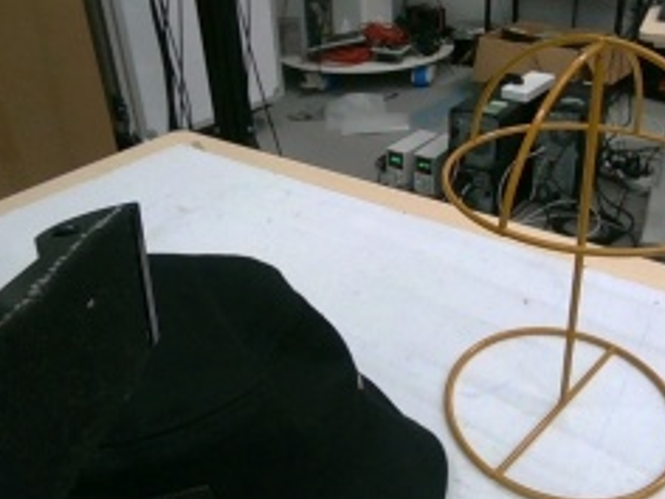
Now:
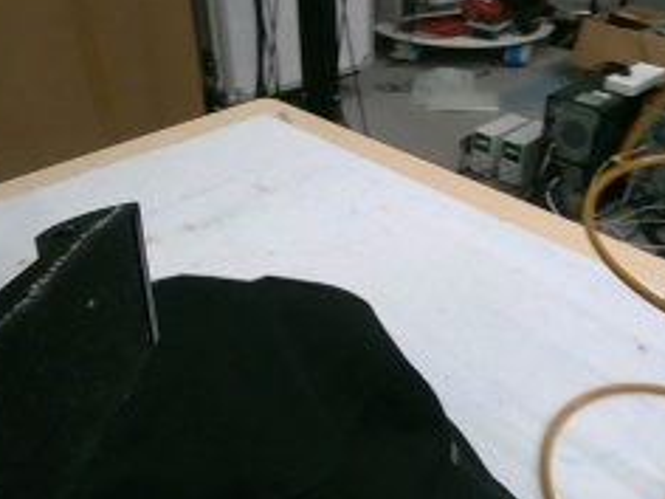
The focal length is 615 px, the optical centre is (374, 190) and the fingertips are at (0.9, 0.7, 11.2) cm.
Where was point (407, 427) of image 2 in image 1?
[317, 359]
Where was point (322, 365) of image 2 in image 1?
[242, 314]
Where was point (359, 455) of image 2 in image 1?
[277, 378]
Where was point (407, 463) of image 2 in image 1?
[318, 385]
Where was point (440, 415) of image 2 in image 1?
[344, 349]
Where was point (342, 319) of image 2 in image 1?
[256, 280]
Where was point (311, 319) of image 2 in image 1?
[229, 280]
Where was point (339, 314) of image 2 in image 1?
[253, 276]
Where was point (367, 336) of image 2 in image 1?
[278, 291]
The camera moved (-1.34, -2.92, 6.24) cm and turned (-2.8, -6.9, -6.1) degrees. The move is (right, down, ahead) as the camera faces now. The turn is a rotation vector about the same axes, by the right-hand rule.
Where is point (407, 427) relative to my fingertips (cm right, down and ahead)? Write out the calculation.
Same point in image 1: (317, 359)
Lens distortion: small
Corrected for the turn = (317, 359) rotated by (2.8, 6.9, 6.1) degrees = (376, 323)
Parallax in y = 323 - 427 = -104 px
Pixels from centre = 323 - 190 = 133 px
Depth = (focal length × move down - pixels from centre × move ahead) / parallax = (615 × (-2.92) - 133 × 6.24) / (-104) = (-1795.8 - 829.92) / (-104) = -2625.72 / (-104) = 25.2 cm
Right of the camera = (x - centre x) × depth / focal length = (407 - 374) × 25.2 / 615 = 1.4 cm
Down from the camera = (y - centre y) × depth / focal length = (427 - 190) × 25.2 / 615 = 9.7 cm
Offset = (right, down, depth) - fingertips = (1.4, 9.7, 25.2) - (0.9, 0.7, 11.2) = (0.5, 9.0, 14.0) cm
Would closing now pinch that exact spot? no
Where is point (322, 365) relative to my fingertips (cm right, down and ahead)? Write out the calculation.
Same point in image 1: (242, 314)
Lens distortion: small
Corrected for the turn = (242, 314) rotated by (2.8, 6.9, 6.1) degrees = (308, 271)
Parallax in y = 271 - 365 = -94 px
Pixels from centre = 271 - 190 = 81 px
Depth = (focal length × move down - pixels from centre × move ahead) / parallax = (615 × (-2.92) - 81 × 6.24) / (-94) = (-1795.8 - 505.44) / (-94) = -2301.24 / (-94) = 24.5 cm
Right of the camera = (x - centre x) × depth / focal length = (322 - 374) × 24.5 / 615 = -2.1 cm
Down from the camera = (y - centre y) × depth / focal length = (365 - 190) × 24.5 / 615 = 7.0 cm
Offset = (right, down, depth) - fingertips = (-2.1, 7.0, 24.5) - (0.9, 0.7, 11.2) = (-3.0, 6.3, 13.3) cm
Would closing now pinch that exact spot? no
